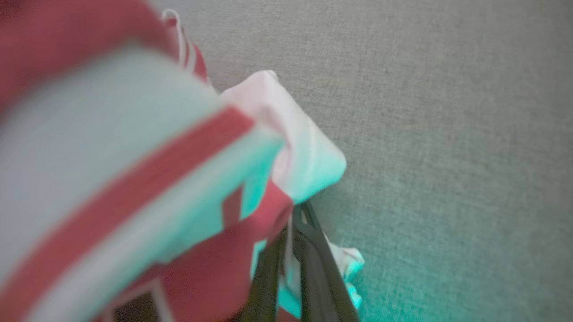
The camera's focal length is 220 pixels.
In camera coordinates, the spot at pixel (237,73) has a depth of 144 millimetres.
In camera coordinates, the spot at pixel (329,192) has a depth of 105 millimetres.
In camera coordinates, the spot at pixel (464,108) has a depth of 109 millimetres.
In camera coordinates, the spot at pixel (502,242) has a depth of 87 millimetres.
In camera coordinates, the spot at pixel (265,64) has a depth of 142 millimetres.
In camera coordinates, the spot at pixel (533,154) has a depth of 96 millimetres.
